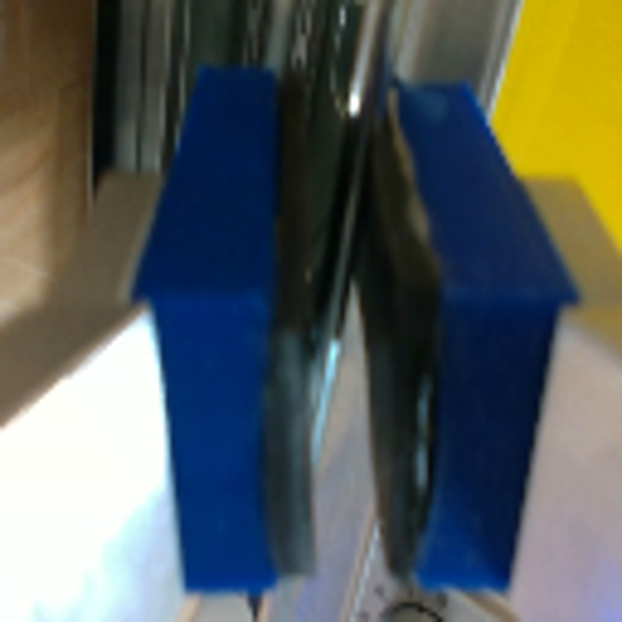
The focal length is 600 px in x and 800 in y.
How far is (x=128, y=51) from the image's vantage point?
0.223m
